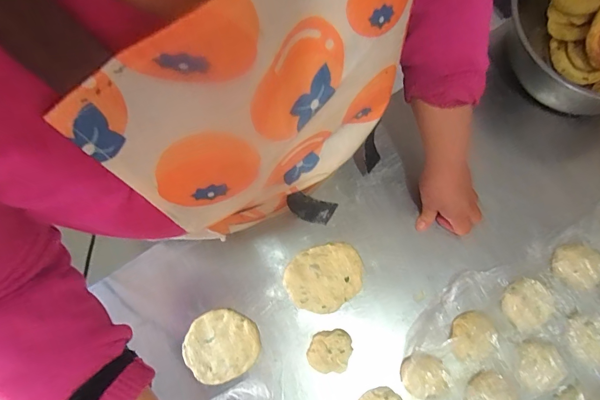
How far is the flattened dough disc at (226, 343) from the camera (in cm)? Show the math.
Edge pixels: (181, 347), (261, 347)
True size ≈ 11.1 cm
Apparent size = 261 - 181 = 80 px
Focal length ≈ 360 px
Depth = focal length × true size / apparent size = 360 × 11.1 / 80 = 50.0 cm
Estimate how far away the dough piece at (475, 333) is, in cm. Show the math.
Edge pixels: (472, 311), (472, 361)
True size ≈ 7.2 cm
Apparent size = 361 - 311 = 50 px
Depth = focal length × true size / apparent size = 360 × 7.2 / 50 = 51.8 cm
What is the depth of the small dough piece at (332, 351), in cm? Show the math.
Edge pixels: (306, 351), (353, 351)
True size ≈ 6.3 cm
Apparent size = 353 - 306 = 47 px
Depth = focal length × true size / apparent size = 360 × 6.3 / 47 = 48.3 cm
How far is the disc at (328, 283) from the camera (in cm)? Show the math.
Edge pixels: (283, 278), (362, 278)
True size ≈ 11.9 cm
Apparent size = 362 - 283 = 79 px
Depth = focal length × true size / apparent size = 360 × 11.9 / 79 = 54.2 cm
